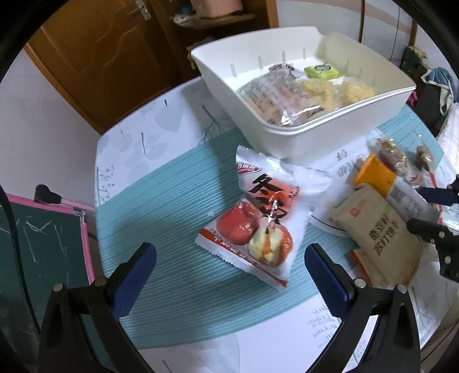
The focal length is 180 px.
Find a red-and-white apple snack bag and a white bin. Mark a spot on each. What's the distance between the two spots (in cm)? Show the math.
Red-and-white apple snack bag: pixel (258, 224), depth ~ 13.2 cm
White bin: pixel (290, 143), depth ~ 12.9 cm
Gap in the image plane ~ 6.8 cm
Depth gap = 13.2 - 12.9 = 0.3 cm
Total distance = sqrt(gap in the image plane**2 + depth gap**2) = sqrt(6.8**2 + 0.3**2) = 6.8 cm
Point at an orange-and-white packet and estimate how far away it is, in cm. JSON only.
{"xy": [376, 178], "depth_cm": 14.7}
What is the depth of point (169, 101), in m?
0.303
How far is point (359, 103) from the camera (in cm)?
11.3
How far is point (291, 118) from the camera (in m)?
0.167
